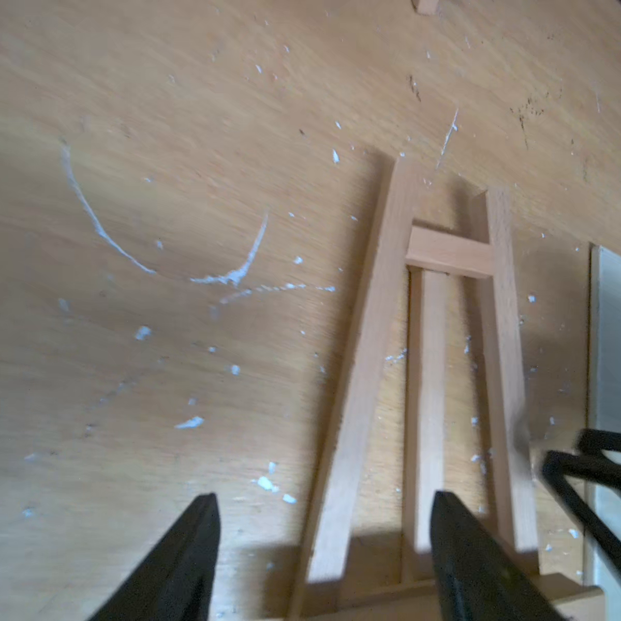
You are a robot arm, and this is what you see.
Input: Approach-axis distance from fingertips to the pale wooden A-frame easel, please. Answer in centimetres. Answer in JSON.
Output: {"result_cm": 15.3}
Input: Say whether I should move up or down, in my camera's view, to point at the pale wooden A-frame easel. Answer in JSON.
Output: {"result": "up"}
Input: How far to the left or right of where the gripper is pointing is the pale wooden A-frame easel? Answer in centimetres. Answer in JSON. Count left as positive.
Output: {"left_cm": -7.6}
